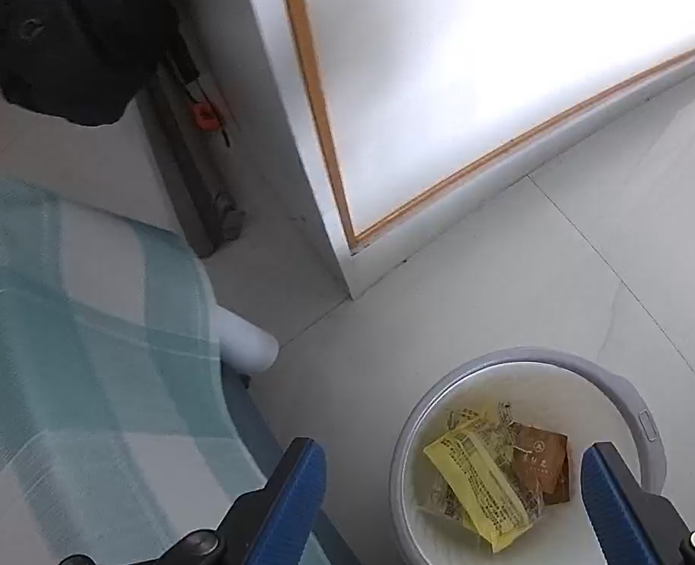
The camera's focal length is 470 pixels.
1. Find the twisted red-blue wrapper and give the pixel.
can't see any twisted red-blue wrapper
2. What's the depth to the round white trash bin at <642, 419>? Don't use digits.
twenty-eight centimetres
3. How far off is the yellow snack wrapper from whoever took this picture? Don't use digits.
forty-two centimetres
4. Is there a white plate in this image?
no
